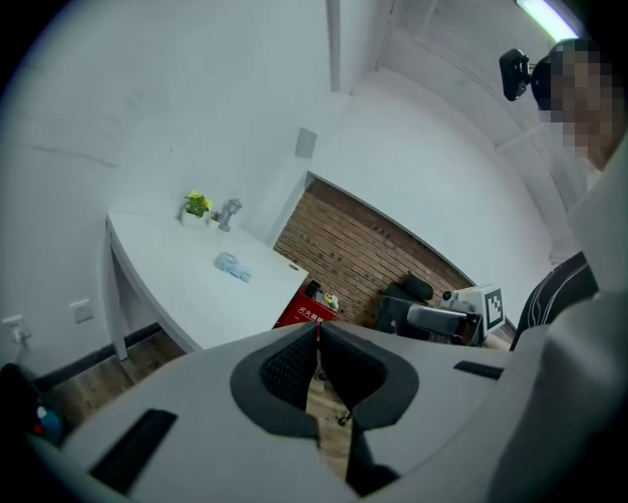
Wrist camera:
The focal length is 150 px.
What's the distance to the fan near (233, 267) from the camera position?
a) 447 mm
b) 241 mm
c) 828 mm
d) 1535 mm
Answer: a
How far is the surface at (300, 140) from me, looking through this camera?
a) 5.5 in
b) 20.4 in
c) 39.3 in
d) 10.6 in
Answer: c
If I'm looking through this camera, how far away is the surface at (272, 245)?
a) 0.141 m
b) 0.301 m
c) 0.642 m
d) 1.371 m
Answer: d
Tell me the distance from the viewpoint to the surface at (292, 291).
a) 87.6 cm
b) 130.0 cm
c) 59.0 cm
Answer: c
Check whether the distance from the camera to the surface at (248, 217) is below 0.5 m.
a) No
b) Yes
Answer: a
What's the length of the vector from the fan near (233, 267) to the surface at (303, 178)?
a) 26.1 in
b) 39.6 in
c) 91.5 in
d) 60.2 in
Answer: b
